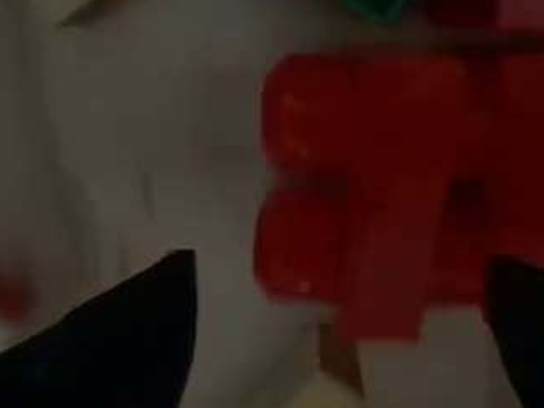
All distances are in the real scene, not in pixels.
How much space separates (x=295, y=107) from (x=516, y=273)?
5.1 centimetres

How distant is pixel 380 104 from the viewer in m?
0.106

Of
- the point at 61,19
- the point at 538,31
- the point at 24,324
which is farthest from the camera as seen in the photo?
the point at 24,324

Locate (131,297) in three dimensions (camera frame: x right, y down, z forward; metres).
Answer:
(-0.021, 0.014, 0.085)

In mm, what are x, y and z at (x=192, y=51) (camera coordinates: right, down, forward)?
(-19, -37, 132)

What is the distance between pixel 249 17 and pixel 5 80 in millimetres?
62

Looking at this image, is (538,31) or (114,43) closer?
(538,31)

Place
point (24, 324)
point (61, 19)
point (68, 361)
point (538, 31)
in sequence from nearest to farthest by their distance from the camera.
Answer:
point (68, 361) → point (538, 31) → point (61, 19) → point (24, 324)

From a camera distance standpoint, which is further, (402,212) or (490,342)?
(490,342)

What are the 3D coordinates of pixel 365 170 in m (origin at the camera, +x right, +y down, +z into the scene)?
(0.019, -0.007, 0.110)

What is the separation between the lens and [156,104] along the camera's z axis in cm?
13.6

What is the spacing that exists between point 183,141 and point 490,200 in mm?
74

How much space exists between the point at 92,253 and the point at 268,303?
5.0cm

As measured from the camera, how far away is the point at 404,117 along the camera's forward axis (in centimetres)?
10.5

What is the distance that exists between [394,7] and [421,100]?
0.019 meters

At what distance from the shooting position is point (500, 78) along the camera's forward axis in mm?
102

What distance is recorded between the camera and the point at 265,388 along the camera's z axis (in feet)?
0.517

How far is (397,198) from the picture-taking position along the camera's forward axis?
0.361 ft

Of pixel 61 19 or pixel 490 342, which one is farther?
pixel 490 342

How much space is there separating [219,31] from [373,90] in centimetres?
4.5

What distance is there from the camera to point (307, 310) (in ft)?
0.507

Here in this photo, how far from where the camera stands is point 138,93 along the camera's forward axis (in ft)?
0.444

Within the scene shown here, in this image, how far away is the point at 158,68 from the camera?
0.437ft
